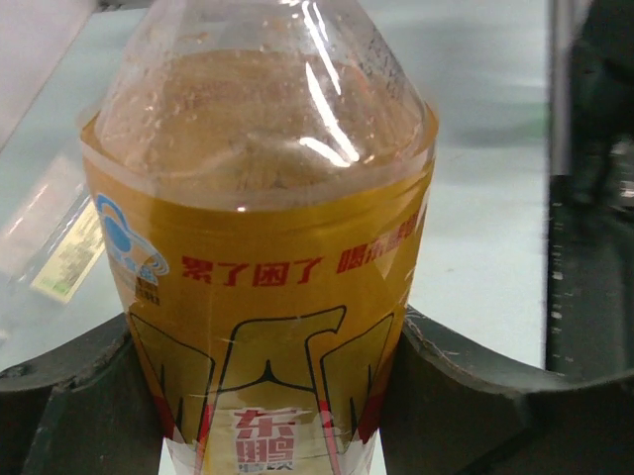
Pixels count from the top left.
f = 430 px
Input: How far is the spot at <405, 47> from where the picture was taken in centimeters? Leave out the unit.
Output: 51.5
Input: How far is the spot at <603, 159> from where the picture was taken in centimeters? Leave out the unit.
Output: 38.4
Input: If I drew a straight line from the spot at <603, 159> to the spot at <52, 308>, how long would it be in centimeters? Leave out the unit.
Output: 54.5
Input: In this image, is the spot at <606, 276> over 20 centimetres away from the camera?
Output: Yes.
